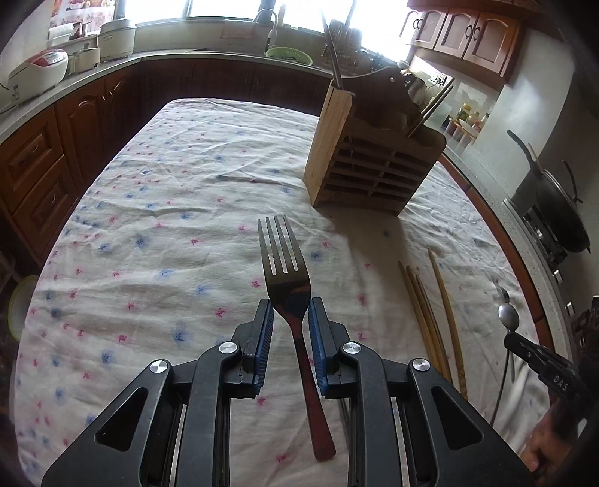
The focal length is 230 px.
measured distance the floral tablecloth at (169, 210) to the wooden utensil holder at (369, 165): 22 centimetres
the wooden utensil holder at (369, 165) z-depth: 24 centimetres
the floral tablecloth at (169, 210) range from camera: 21 centimetres
